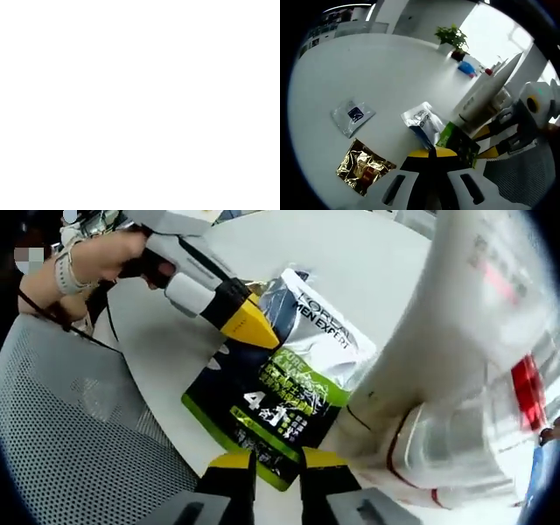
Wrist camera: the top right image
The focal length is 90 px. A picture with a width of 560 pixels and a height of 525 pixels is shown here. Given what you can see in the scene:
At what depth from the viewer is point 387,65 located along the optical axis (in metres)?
0.235

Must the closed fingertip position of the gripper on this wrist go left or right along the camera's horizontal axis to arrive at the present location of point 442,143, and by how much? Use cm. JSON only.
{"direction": "right", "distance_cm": 2.4}

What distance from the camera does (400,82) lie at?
0.680 feet

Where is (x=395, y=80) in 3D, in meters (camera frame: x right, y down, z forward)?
(-0.079, -0.063, 0.203)

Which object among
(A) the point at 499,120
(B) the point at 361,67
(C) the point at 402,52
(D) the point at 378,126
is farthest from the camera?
(C) the point at 402,52

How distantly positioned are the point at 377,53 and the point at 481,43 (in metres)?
2.263

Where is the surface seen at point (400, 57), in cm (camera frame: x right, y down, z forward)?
(-11.1, -19.8, 31.6)

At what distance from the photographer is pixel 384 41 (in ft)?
1.391

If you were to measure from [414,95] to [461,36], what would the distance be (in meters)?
0.934

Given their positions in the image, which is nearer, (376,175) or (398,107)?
(376,175)

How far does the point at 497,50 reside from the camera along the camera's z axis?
4.539 feet

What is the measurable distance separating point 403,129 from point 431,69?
0.950 ft

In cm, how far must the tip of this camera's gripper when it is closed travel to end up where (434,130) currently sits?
2.9

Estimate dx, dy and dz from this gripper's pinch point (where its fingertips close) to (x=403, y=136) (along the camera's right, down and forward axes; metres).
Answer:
(-0.034, -0.009, 0.001)

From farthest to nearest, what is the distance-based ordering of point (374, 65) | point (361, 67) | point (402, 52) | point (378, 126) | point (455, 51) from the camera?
1. point (455, 51)
2. point (402, 52)
3. point (374, 65)
4. point (361, 67)
5. point (378, 126)

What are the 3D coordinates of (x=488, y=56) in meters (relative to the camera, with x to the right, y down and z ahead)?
(1.374, -1.175, 1.571)

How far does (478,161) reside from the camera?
0.477ft

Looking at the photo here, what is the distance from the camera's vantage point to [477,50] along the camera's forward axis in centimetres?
164.5

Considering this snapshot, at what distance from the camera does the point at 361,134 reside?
9.7cm

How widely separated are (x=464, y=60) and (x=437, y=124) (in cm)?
59.9

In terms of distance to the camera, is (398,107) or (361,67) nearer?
(398,107)

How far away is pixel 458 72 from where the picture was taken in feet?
1.662

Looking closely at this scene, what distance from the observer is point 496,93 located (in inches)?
4.38

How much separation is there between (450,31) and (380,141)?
40.22 inches

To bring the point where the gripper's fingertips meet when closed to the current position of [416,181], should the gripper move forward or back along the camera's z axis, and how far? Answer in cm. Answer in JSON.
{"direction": "back", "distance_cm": 7.4}

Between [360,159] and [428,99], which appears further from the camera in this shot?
[428,99]

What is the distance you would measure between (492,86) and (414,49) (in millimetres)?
543
